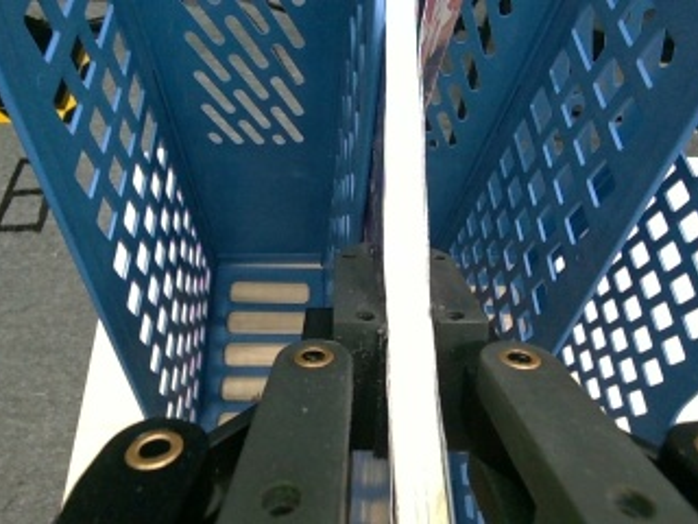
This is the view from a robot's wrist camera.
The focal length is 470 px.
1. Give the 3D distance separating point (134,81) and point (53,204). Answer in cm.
7.8 centimetres
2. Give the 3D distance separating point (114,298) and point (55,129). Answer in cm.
6.3 centimetres
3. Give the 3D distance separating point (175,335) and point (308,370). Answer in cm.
19.3 centimetres
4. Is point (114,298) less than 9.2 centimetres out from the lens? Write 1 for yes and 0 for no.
0
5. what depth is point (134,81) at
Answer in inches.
7.1 inches
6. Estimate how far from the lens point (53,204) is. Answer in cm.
12.5 centimetres
